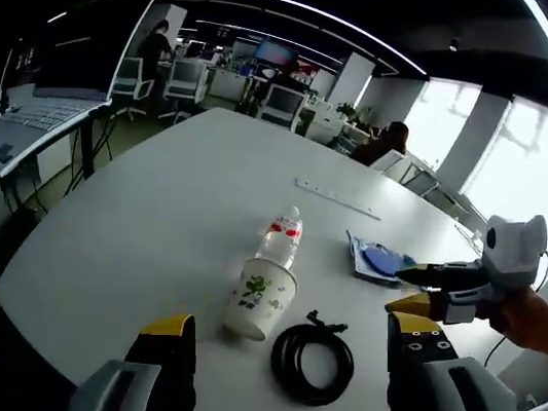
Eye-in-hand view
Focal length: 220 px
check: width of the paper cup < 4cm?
No
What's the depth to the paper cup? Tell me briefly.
That's 22.7cm.
